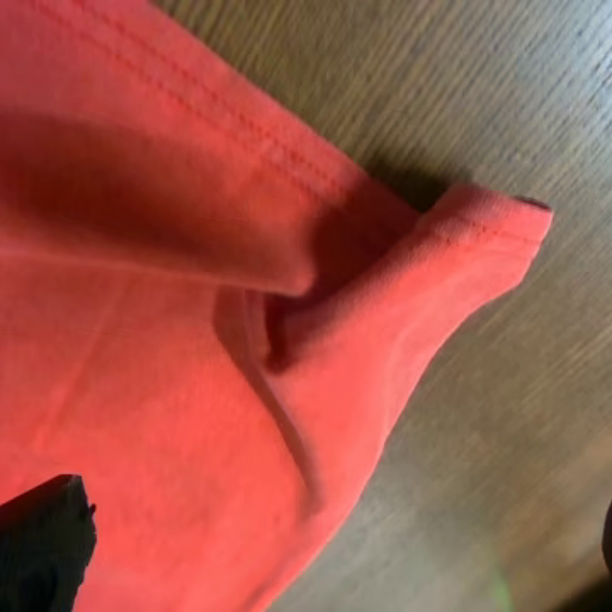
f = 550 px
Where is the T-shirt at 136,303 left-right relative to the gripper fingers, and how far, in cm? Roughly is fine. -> left 6 centimeters
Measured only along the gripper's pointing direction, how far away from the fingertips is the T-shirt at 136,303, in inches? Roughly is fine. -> roughly 3 inches
